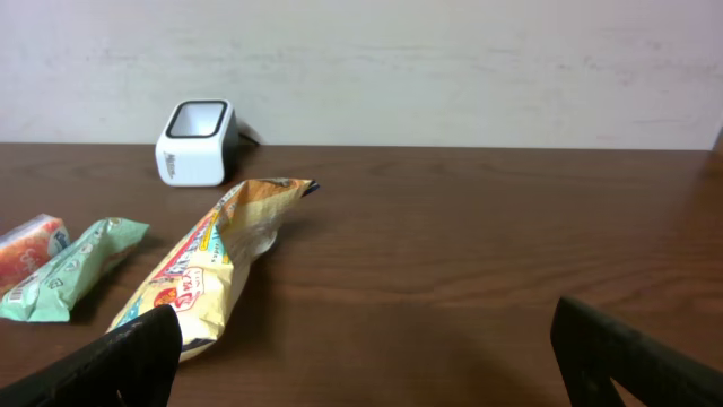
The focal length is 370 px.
The teal packet sits 0.319 metres from the gripper's fingertips.
